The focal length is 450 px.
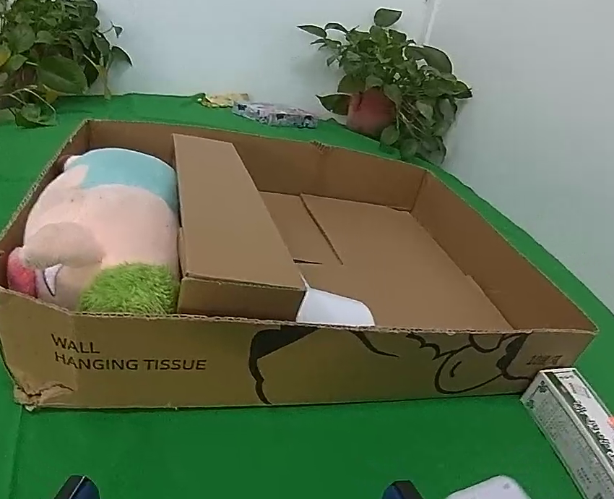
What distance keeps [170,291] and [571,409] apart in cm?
31.0

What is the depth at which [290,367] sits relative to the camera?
9.35 inches

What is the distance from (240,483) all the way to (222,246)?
12.6 centimetres

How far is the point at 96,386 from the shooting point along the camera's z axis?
203 mm

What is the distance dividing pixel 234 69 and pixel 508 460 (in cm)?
118.2

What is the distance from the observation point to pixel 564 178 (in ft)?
2.653

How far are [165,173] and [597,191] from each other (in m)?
0.793

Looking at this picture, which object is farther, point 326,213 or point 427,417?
point 326,213

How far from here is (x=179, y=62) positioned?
3.718ft

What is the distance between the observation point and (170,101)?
1078 mm

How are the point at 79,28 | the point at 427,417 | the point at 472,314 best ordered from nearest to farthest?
the point at 427,417 → the point at 472,314 → the point at 79,28

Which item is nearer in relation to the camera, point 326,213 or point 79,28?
point 326,213

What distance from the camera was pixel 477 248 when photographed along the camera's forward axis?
509mm

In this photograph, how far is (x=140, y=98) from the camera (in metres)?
1.061

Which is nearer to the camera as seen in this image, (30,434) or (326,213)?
(30,434)

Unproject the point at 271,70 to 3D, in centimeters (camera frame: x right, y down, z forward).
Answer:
(-8.5, -52.8, 122.3)

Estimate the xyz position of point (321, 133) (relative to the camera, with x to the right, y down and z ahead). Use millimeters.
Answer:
(41, -294, 1096)

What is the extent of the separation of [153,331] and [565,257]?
848 millimetres

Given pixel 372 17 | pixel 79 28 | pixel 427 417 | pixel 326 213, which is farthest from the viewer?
pixel 372 17

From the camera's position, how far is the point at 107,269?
0.644 ft

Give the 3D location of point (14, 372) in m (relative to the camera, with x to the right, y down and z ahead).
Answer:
(-0.159, 0.060, 0.197)

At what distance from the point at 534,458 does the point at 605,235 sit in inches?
23.96

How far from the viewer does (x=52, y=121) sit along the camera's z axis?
0.743 meters
